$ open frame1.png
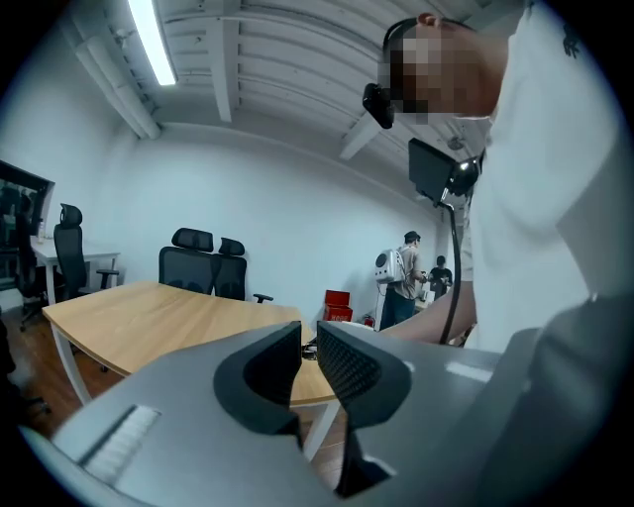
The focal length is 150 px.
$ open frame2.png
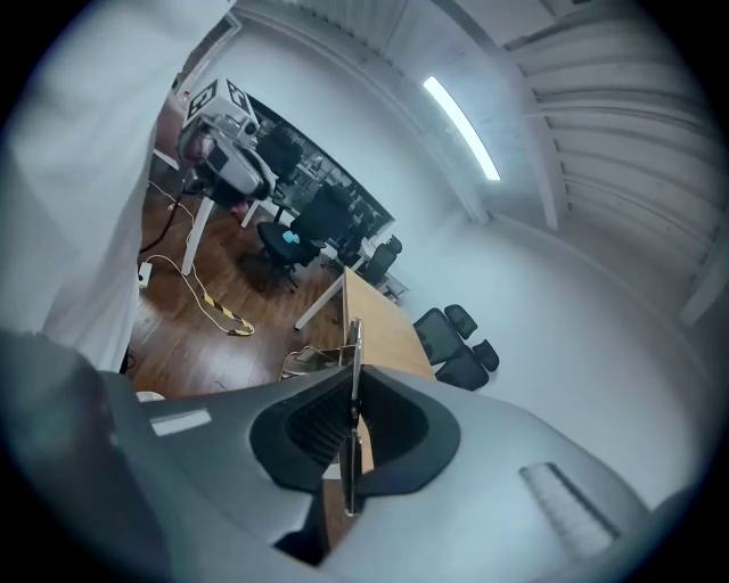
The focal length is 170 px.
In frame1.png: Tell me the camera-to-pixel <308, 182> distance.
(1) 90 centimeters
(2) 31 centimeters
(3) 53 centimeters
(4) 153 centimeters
(4) 153 centimeters
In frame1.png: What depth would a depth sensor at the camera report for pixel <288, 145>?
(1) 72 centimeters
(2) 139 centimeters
(2) 139 centimeters
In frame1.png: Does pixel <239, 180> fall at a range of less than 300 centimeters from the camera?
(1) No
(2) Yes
(2) Yes
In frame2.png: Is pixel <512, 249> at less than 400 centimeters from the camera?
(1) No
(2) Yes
(2) Yes
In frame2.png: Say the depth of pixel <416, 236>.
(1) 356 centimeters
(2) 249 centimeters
(2) 249 centimeters
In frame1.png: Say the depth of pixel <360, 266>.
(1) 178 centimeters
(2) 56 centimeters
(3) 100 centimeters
(1) 178 centimeters
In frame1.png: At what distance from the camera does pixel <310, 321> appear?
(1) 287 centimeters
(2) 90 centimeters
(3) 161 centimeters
(3) 161 centimeters
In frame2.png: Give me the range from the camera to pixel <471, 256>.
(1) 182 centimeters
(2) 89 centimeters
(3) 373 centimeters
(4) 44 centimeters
(1) 182 centimeters
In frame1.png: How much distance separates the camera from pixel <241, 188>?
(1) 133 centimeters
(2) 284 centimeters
(1) 133 centimeters
